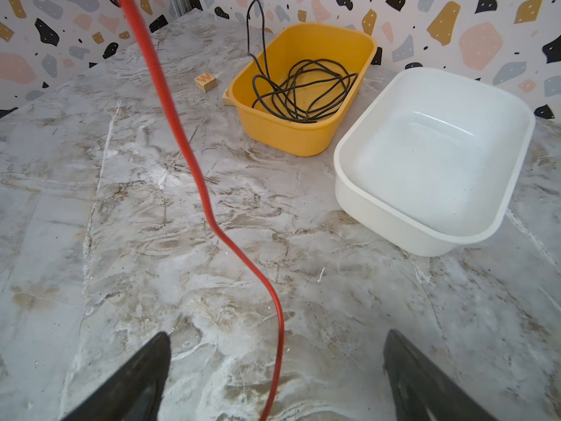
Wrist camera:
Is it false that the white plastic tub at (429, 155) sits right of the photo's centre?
no
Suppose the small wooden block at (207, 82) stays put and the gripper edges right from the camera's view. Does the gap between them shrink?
no
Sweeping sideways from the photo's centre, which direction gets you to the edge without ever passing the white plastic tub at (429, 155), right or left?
left
